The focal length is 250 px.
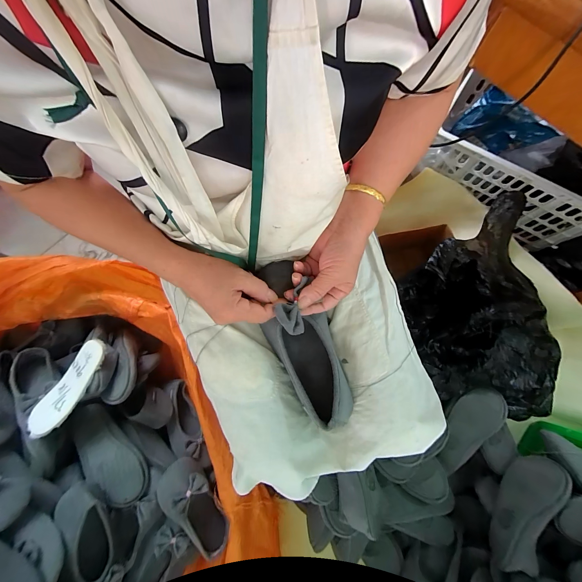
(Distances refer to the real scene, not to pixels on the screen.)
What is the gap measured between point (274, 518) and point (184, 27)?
31.78 inches

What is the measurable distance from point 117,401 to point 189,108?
63.2 centimetres

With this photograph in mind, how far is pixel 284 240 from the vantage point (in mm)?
288

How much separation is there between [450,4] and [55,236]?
1462mm

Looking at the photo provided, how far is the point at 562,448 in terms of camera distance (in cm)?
54.0

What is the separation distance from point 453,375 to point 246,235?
631 mm

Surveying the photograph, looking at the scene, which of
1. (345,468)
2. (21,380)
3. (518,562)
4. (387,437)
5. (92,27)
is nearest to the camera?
(92,27)

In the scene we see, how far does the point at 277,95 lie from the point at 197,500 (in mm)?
836

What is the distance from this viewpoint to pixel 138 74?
140 millimetres

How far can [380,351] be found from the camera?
0.35 metres

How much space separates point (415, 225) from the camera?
716 mm

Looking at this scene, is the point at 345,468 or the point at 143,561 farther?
the point at 143,561

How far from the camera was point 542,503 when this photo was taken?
49.7 centimetres

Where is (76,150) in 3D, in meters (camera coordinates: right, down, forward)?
(-0.224, -0.147, 0.264)

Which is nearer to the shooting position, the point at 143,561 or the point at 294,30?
the point at 294,30

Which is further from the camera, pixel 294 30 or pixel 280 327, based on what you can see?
pixel 280 327

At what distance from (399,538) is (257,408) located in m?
0.64

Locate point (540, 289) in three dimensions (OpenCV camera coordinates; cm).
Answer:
(60.4, -0.4, 61.2)

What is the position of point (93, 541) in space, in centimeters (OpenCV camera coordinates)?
(-38.0, 48.1, 48.7)

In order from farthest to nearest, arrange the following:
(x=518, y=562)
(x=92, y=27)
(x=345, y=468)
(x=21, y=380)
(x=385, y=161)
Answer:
(x=21, y=380) > (x=518, y=562) > (x=345, y=468) > (x=385, y=161) > (x=92, y=27)

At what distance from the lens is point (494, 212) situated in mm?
663

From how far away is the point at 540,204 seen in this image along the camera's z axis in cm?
66.0

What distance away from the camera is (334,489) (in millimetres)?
479
